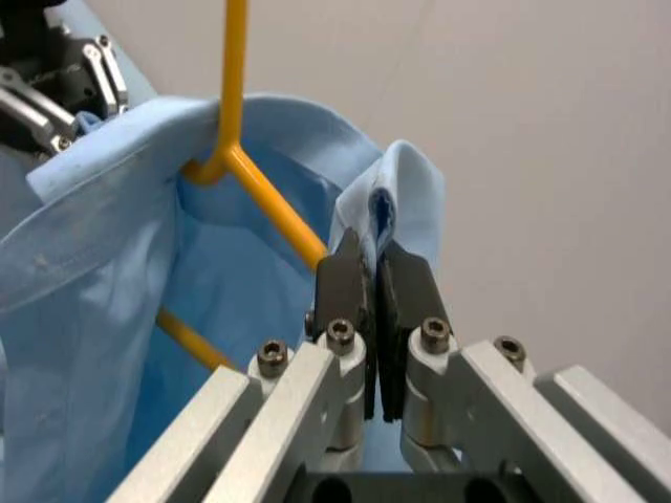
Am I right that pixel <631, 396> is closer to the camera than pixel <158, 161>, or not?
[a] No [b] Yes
a
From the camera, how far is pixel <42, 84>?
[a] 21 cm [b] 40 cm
a
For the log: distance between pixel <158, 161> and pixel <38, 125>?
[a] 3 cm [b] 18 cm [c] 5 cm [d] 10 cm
d
